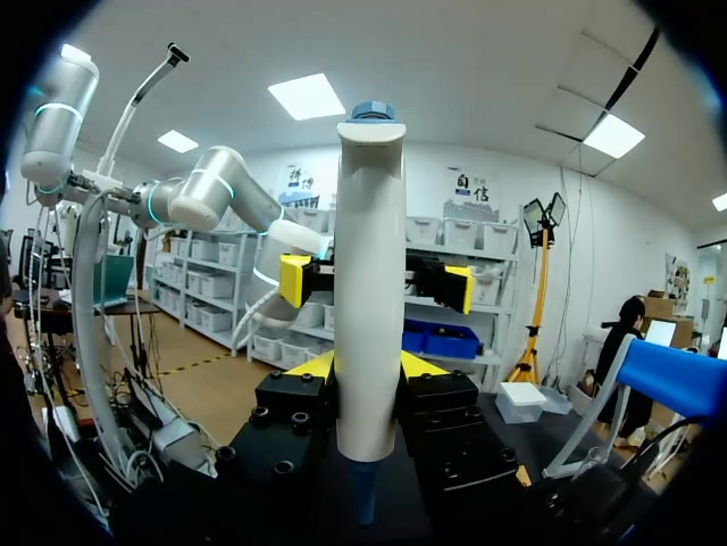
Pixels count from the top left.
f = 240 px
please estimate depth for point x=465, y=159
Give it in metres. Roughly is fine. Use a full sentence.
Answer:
By my estimate, point x=465, y=159 is 2.3 meters from the camera.
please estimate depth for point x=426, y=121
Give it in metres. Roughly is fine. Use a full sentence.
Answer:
By my estimate, point x=426, y=121 is 2.0 meters from the camera.
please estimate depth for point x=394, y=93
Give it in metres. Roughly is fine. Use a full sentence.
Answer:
By my estimate, point x=394, y=93 is 1.7 meters from the camera.
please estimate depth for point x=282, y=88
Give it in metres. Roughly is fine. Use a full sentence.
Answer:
By my estimate, point x=282, y=88 is 1.6 meters from the camera.
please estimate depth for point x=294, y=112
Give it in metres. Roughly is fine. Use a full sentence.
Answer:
By my estimate, point x=294, y=112 is 2.0 meters from the camera.
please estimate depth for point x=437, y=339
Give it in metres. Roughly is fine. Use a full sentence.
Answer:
By my estimate, point x=437, y=339 is 1.7 meters from the camera.
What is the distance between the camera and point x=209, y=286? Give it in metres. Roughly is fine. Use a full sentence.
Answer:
From the viewpoint of this photo, point x=209, y=286 is 2.4 meters away.
